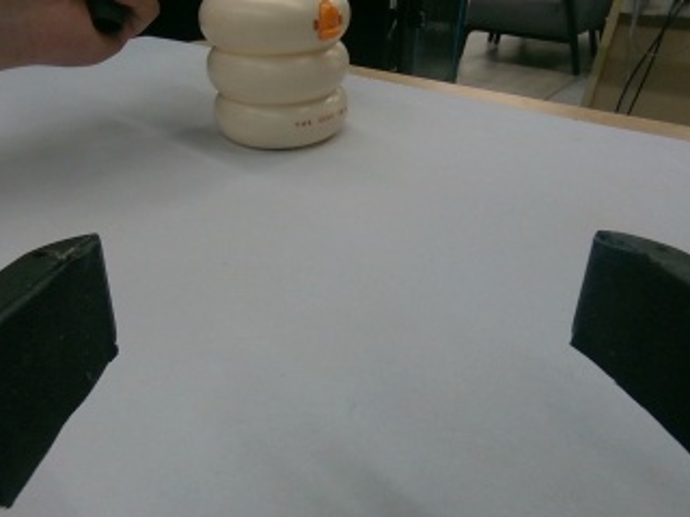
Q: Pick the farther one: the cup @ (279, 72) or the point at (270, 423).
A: The cup @ (279, 72).
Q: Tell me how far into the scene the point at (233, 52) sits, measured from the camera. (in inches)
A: About 11.9 inches.
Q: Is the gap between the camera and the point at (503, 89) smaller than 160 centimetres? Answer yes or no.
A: No.
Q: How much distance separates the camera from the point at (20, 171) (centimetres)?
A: About 31.1 centimetres.
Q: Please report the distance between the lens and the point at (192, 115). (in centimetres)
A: About 40.3 centimetres.
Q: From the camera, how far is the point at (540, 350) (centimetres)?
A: About 18.7 centimetres.
